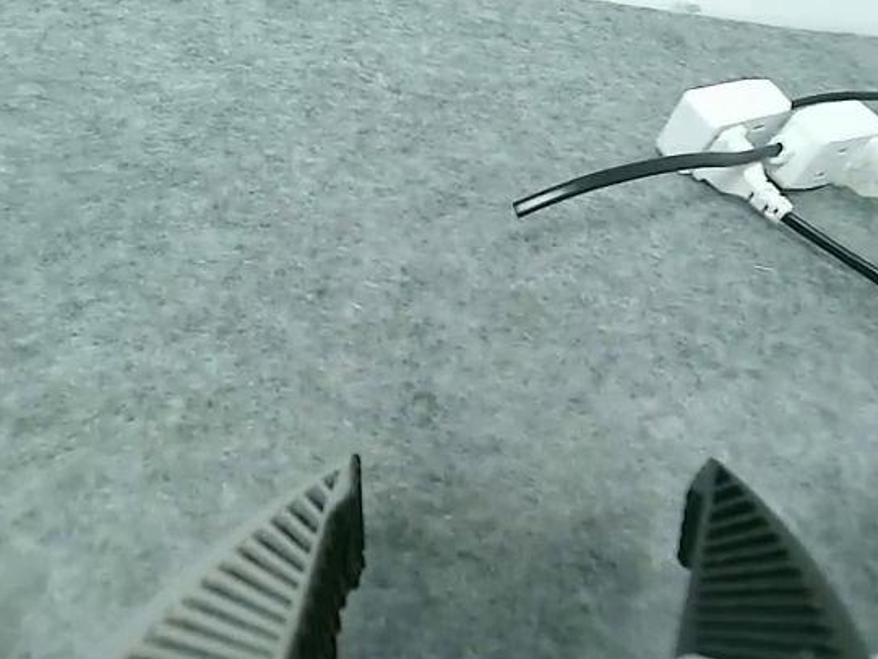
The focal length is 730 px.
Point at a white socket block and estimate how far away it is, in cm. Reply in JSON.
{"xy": [755, 106], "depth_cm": 29.7}
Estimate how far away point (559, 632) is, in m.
0.177
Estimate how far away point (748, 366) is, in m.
0.245
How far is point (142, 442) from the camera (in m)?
0.189
